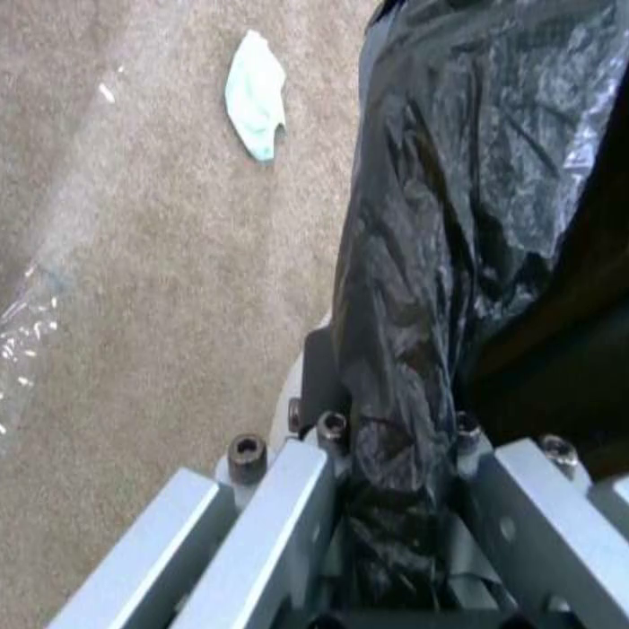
* **the light-blue tissue @ [257, 95] aperture needed (cm):** 7
* **the light-blue tissue @ [257, 95] depth (cm):** 52
